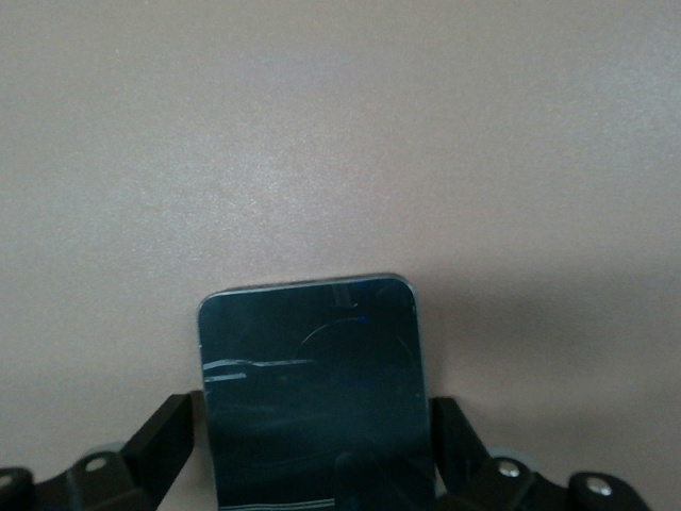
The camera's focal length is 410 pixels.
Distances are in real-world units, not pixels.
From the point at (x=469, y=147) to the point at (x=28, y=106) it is 17 cm.
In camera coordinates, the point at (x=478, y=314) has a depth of 15 cm.
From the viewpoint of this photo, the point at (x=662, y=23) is 14 cm away.
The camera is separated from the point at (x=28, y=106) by 16 cm.
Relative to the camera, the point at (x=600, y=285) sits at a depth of 14 cm.
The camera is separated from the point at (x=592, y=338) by 14 cm.
